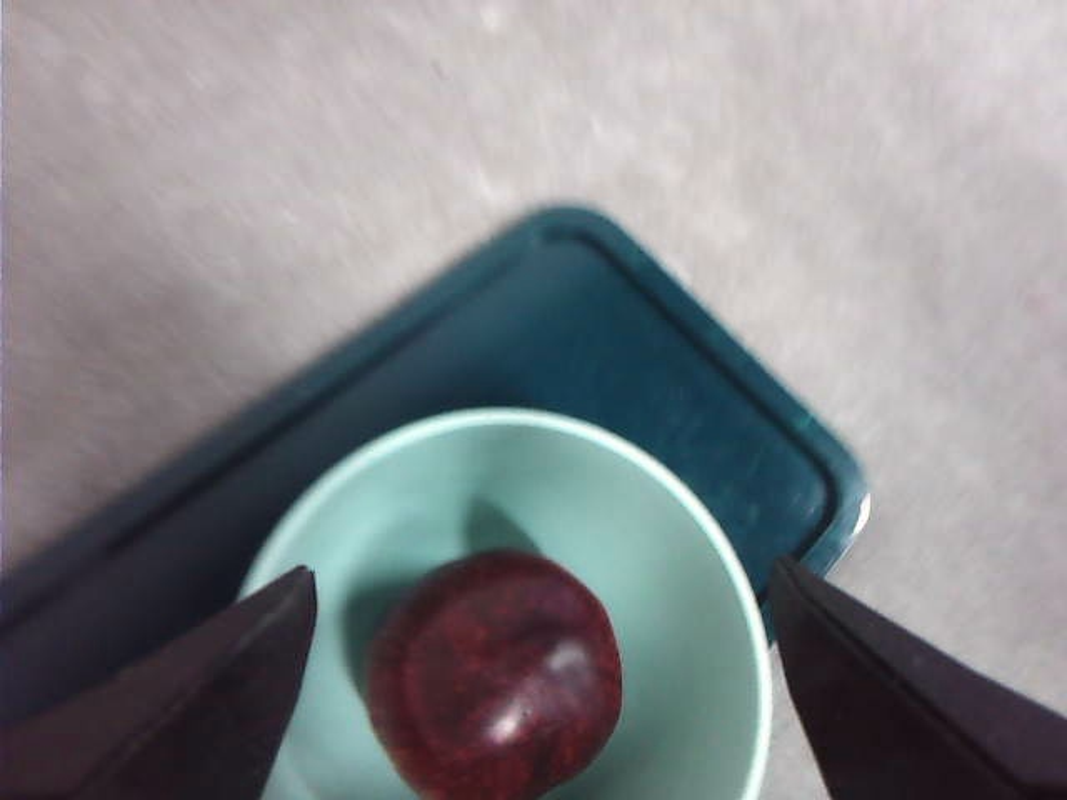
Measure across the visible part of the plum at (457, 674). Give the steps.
Actual size ≈ 6.1 cm
Edge pixels: (369, 674), (621, 674)
Size in the image = 621 - 369 = 252 px
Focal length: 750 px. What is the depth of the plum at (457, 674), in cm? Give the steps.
Depth = focal length × actual size / size in the image = 750 × 6.1 / 252 = 18.2 cm
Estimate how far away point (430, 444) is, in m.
0.195
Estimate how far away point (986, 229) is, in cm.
34.0
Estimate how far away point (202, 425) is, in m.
0.232
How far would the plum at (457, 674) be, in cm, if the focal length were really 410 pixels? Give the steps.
Depth = focal length × actual size / size in the image = 410 × 6.1 / 252 = 9.9 cm
